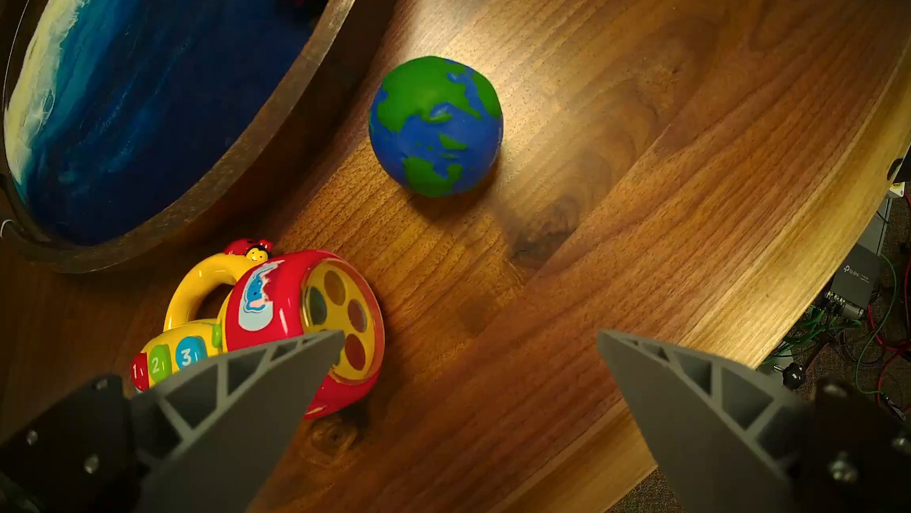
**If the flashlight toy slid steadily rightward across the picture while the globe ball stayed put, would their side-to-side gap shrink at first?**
Yes.

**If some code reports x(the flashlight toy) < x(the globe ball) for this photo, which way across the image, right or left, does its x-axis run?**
Right.

